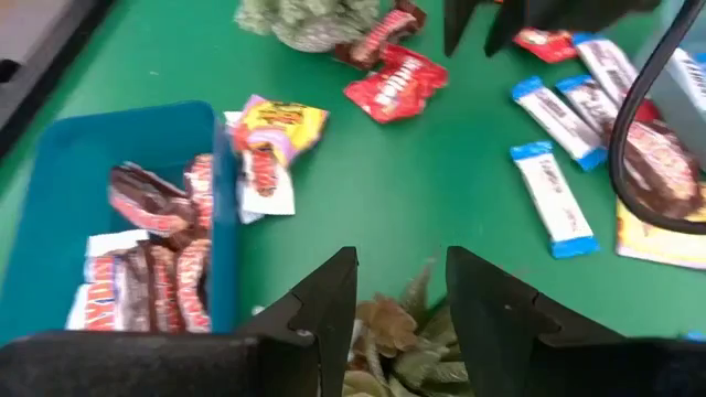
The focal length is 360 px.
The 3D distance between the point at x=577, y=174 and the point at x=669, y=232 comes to 7.4 cm.
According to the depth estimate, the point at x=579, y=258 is 27.0 cm from the camera.
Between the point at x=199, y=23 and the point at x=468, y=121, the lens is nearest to the point at x=468, y=121.
